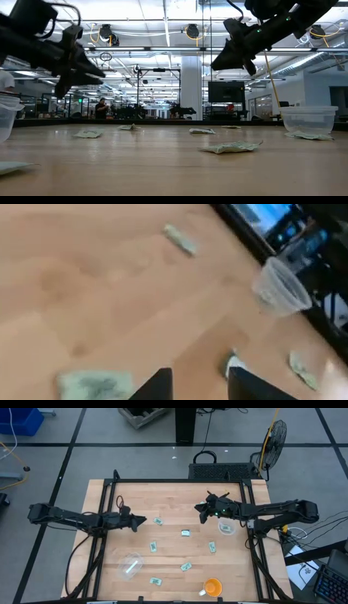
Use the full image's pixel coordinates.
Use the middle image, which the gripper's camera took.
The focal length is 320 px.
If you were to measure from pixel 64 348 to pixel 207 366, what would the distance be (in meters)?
0.16

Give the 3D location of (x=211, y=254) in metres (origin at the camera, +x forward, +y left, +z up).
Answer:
(0.545, -0.064, 0.080)

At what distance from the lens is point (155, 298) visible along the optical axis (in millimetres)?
350

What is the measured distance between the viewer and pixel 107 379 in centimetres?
23.7

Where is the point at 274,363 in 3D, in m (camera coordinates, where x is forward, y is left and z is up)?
(0.440, -0.140, -0.086)

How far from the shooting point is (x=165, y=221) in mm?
509

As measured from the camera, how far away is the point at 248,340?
432mm

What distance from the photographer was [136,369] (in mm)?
264

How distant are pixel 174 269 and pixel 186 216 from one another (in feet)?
0.63

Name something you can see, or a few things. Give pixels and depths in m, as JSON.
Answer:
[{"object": "sachet", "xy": [93, 390], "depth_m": 0.222}]

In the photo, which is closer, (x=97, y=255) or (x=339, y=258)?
(x=97, y=255)

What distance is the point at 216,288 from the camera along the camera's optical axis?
472 mm

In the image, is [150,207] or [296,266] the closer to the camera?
[150,207]

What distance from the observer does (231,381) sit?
10.0cm

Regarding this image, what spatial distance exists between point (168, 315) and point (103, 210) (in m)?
0.16

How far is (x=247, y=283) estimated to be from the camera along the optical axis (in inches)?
22.44

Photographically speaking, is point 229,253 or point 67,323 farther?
point 229,253

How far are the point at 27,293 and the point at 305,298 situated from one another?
458 millimetres
